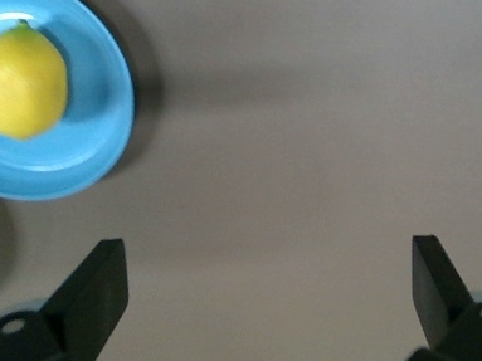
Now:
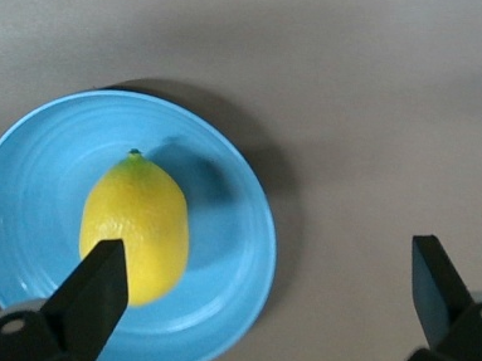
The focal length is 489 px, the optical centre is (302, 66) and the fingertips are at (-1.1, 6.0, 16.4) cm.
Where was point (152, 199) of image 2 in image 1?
[35, 59]
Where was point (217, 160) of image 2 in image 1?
[95, 39]
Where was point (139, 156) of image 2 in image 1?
[26, 25]
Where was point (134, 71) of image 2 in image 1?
out of view
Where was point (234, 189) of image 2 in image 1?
[108, 64]
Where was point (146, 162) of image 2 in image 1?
[33, 31]
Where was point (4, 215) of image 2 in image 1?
out of view
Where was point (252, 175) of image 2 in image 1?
[123, 58]
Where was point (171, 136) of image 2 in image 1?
[58, 14]
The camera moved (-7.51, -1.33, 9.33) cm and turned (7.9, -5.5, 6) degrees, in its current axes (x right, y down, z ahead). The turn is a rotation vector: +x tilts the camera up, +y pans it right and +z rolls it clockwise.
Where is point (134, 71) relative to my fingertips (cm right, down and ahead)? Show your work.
Match in image 1: out of view, so can't triangulate
Estimated depth ~ 31.5 cm
Right of the camera = (x - centre x) * depth / focal length = (134 - 302) * 31.5 / 489 = -10.8 cm
Down from the camera = (y - centre y) * depth / focal length = (71 - 66) * 31.5 / 489 = 0.3 cm
From the fingertips = (right, down, depth) - fingertips = (-10.8, 0.3, 31.5) - (-1.1, 6.0, 16.4) = (-9.7, -5.7, 15.1) cm
Between the fingers? no
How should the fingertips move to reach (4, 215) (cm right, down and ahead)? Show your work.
Match in image 1: out of view, so can't triangulate
Estimated depth ~ 31.5 cm
Right of the camera ~ -19.5 cm
Down from the camera ~ 9.8 cm
From the fingertips = (right, down, depth) - fingertips = (-19.5, 9.8, 31.5) - (-1.1, 6.0, 16.4) = (-18.4, 3.8, 15.1) cm
Between the fingers? no
